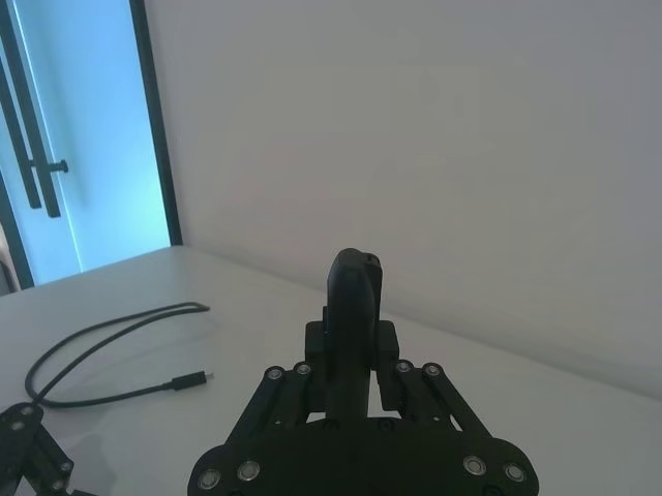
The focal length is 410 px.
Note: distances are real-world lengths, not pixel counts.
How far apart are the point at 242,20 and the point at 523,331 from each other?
527 millimetres

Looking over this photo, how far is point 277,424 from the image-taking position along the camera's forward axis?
0.412 ft

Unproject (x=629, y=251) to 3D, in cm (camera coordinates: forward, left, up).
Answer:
(33.7, -24.8, -0.3)

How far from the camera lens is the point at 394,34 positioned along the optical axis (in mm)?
419

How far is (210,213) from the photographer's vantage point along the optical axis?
72.1cm

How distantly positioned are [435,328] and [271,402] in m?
0.38

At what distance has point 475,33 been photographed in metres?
0.37

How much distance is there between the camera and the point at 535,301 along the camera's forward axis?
39.8cm

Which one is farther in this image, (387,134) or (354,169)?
(354,169)

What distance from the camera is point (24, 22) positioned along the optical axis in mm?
1155

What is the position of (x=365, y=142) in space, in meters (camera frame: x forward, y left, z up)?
(0.476, -0.038, 0.124)

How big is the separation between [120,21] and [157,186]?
0.35 meters

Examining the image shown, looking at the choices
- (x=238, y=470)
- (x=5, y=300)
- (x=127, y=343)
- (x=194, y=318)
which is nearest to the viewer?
(x=238, y=470)

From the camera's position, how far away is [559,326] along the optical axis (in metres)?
0.39

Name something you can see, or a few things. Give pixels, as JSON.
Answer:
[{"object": "glass door", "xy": [72, 135]}]

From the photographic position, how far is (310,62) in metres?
0.50

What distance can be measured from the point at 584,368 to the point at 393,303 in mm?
213

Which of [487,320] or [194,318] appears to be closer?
[487,320]
